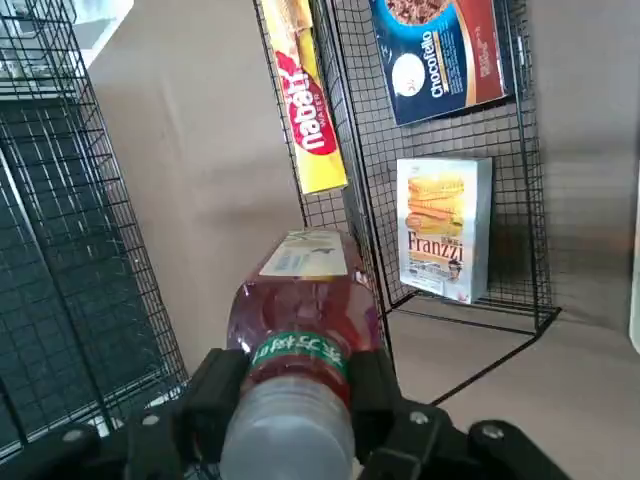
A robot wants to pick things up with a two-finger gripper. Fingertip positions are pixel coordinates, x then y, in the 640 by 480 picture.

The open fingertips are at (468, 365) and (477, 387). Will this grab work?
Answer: Yes

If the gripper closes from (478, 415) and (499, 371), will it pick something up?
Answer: No

